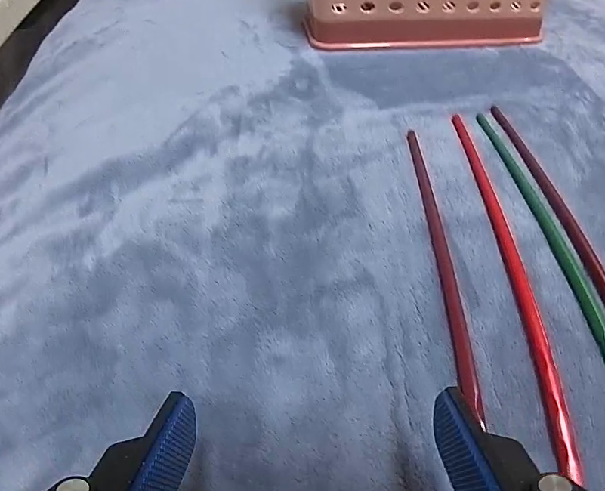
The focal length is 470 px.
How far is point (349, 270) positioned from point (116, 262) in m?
0.103

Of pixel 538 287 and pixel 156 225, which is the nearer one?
pixel 538 287

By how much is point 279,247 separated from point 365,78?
0.141 meters

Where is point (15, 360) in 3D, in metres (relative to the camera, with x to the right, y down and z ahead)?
(-0.123, 0.047, 0.167)

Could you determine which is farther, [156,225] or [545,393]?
[156,225]

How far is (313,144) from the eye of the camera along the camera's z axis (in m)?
0.240

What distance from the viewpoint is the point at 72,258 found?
0.656ft

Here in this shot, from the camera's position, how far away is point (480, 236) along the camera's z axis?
0.656 ft

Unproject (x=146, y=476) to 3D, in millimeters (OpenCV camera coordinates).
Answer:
(-31, 45, 80)

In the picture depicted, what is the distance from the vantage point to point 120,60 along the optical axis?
317mm

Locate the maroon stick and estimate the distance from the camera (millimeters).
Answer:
[443, 275], 188 millimeters

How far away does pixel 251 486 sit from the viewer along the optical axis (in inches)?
5.63

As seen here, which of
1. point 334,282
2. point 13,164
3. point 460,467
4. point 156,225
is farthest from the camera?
point 13,164

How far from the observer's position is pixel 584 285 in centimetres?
18.0

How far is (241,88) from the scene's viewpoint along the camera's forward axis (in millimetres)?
278

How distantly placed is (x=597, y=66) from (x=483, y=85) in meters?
0.117

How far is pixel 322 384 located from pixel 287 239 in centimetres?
6.8

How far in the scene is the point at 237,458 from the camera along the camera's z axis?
0.149 meters
